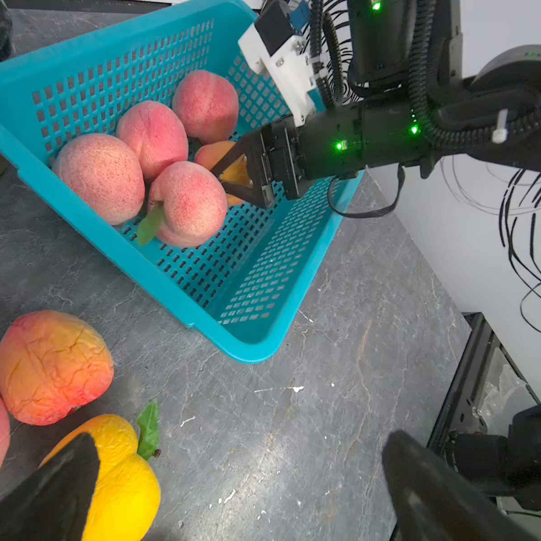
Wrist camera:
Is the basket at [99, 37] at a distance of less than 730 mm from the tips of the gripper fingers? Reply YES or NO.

YES

